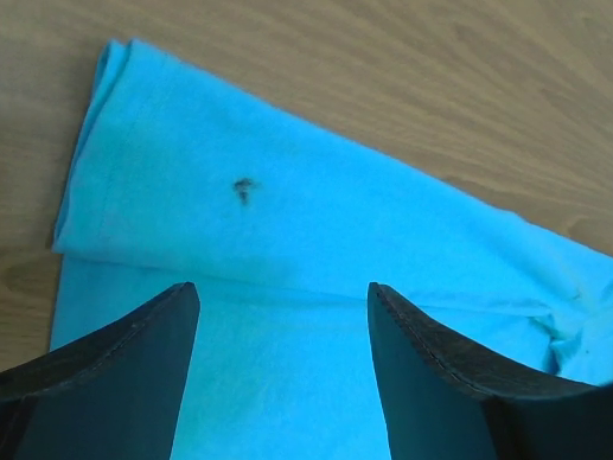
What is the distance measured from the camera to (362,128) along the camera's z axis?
0.812 ft

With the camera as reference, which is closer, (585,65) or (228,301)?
(228,301)

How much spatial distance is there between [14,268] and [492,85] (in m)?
0.297

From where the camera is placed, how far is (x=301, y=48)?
220mm

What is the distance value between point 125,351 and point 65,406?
0.027 metres

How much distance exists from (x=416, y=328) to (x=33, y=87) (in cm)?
14.7

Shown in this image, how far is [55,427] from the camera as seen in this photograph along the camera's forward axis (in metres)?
0.081

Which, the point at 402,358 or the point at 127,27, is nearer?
the point at 402,358

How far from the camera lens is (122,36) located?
0.172m

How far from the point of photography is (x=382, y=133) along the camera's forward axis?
0.841 feet

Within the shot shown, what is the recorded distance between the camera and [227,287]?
0.670 ft

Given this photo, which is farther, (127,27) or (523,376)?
(127,27)

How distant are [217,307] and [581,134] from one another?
1.180 feet

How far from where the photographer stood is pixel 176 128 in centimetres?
18.2

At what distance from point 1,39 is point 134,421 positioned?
12.8 cm

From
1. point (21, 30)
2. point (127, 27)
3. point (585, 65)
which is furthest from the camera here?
point (585, 65)

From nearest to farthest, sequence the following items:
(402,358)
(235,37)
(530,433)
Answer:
1. (530,433)
2. (402,358)
3. (235,37)

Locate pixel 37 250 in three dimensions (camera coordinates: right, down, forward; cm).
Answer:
(-9.4, 0.7, 16.0)

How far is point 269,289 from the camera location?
217 mm

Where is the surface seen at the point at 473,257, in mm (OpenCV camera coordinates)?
(111, 19, 308)

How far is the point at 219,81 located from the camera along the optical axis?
192 mm

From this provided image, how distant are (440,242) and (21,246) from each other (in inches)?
8.73

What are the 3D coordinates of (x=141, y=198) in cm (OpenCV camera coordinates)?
(-6.3, -1.2, 17.7)
